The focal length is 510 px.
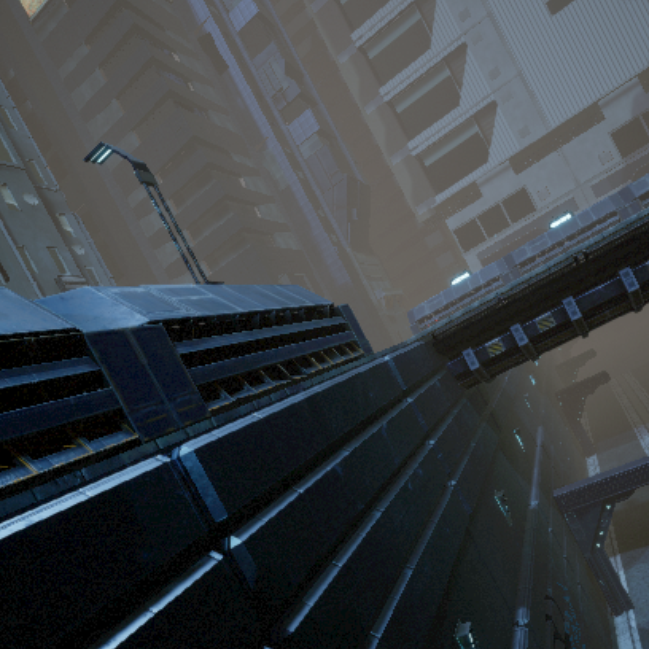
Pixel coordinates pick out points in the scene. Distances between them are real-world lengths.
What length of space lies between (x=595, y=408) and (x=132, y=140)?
45.7m

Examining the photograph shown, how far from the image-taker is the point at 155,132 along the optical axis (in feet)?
148

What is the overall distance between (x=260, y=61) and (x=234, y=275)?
23842mm

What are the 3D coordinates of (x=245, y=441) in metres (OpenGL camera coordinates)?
(-0.80, -1.23, -5.25)

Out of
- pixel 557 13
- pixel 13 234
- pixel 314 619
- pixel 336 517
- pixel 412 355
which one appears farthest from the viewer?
pixel 557 13

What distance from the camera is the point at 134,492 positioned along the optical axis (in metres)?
3.92

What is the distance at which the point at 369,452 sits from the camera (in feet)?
24.0

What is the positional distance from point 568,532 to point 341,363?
40.5ft

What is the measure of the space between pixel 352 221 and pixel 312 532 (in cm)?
4860

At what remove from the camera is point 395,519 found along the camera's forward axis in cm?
691

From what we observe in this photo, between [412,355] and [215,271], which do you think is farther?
[215,271]

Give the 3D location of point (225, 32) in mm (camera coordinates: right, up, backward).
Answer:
(-8948, 26989, -53718)

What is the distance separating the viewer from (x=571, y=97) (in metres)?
46.9

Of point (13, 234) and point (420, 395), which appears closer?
point (420, 395)

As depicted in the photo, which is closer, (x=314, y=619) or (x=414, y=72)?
(x=314, y=619)

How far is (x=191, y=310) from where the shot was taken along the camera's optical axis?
6717 millimetres

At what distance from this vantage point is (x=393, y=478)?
8.00 m

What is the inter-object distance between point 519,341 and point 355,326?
14.7ft

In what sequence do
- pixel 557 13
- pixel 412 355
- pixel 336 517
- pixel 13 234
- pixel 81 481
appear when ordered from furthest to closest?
pixel 557 13 > pixel 13 234 > pixel 412 355 > pixel 336 517 > pixel 81 481

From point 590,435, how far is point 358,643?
123 ft

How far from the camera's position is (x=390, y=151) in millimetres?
57360

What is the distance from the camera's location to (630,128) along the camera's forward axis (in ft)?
148

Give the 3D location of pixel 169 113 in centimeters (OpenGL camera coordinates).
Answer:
(-1212, 1648, -4525)
